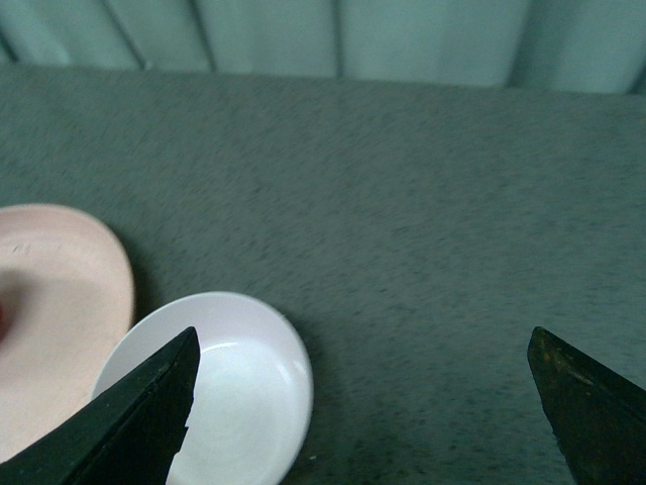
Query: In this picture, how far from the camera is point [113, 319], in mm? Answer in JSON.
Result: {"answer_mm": 283}
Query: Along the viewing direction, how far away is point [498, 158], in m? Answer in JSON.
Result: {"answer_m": 0.333}
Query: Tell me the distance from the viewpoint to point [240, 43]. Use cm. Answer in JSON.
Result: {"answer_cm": 40.2}
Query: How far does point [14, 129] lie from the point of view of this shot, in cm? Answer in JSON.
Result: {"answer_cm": 43.2}
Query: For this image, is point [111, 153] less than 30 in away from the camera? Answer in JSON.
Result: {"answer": true}
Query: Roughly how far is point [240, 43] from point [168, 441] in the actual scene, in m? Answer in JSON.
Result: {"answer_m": 0.404}
